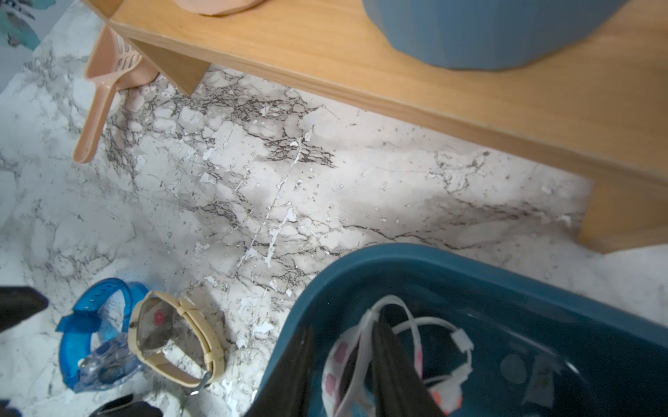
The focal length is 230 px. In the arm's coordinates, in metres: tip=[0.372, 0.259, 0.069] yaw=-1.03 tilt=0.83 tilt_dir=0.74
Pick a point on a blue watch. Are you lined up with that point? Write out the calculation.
Blue watch: at (96, 371)
Spot straight below the gripper: (357, 324)
Error right in the picture ≈ -0.164 m
Error up in the picture ≈ -0.026 m
Picture right, in the arm's axes = (cos(yaw), sin(yaw)) = (cos(-1.03), sin(-1.03)) = (0.515, -0.857)
Picture up, in the arm's axes = (-sin(yaw), cos(yaw)) = (0.857, 0.515)
Move = error right · picture right + error up · picture up = -0.164 · (0.515, -0.857) + (-0.026) · (0.857, 0.515) = (-0.107, 0.127) m
Target = tip + move = (0.372, 0.259) + (-0.107, 0.127) = (0.265, 0.386) m
Length of the move = √((-0.107)² + 0.127²) = 0.166 m
Lined up (within 0.02 m)? 0.166 ≥ 0.02, so no
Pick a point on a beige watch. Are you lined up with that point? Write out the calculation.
Beige watch: at (156, 310)
Spot straight below the gripper: (357, 324)
Error right in the picture ≈ -0.146 m
Error up in the picture ≈ 0.006 m
Picture right, in the arm's axes = (cos(yaw), sin(yaw)) = (cos(-1.03), sin(-1.03)) = (0.515, -0.857)
Picture up, in the arm's axes = (-sin(yaw), cos(yaw)) = (0.857, 0.515)
Move = error right · picture right + error up · picture up = -0.146 · (0.515, -0.857) + 0.006 · (0.857, 0.515) = (-0.070, 0.128) m
Target = tip + move = (0.372, 0.259) + (-0.070, 0.128) = (0.302, 0.387) m
Length of the move = √((-0.070)² + 0.128²) = 0.146 m
Lined up (within 0.02 m)? 0.146 ≥ 0.02, so no
